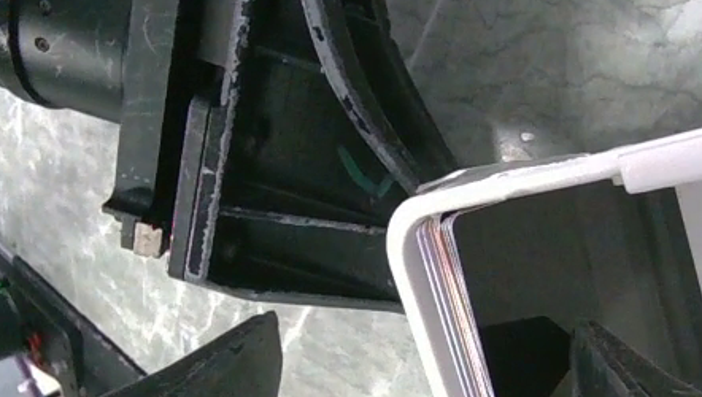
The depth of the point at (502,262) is fifteen centimetres.
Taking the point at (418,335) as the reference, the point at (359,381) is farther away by thirteen centimetres.
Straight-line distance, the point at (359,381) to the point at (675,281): sixteen centimetres.
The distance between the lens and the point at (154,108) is seventeen centimetres.
